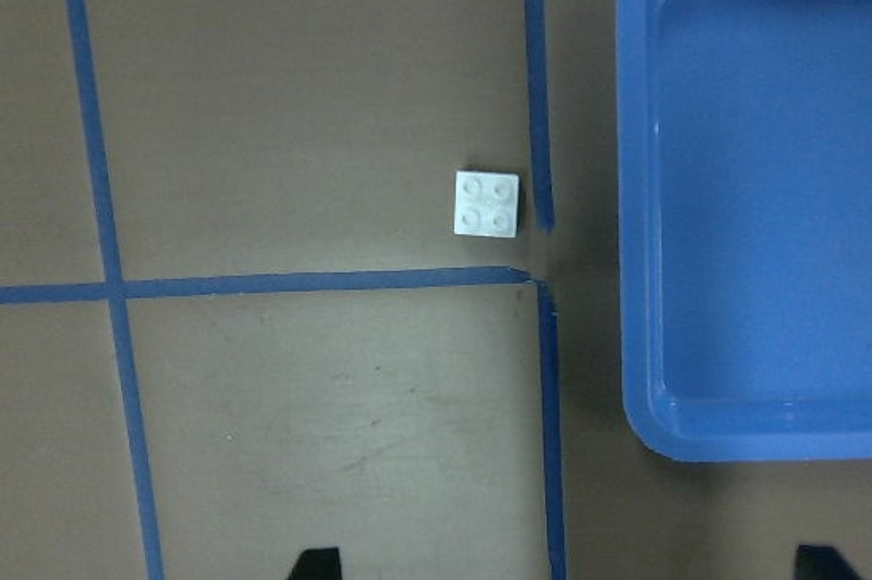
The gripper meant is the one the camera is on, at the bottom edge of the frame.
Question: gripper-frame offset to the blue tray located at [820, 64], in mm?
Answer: 144 millimeters right / 149 millimeters up / 242 millimeters forward

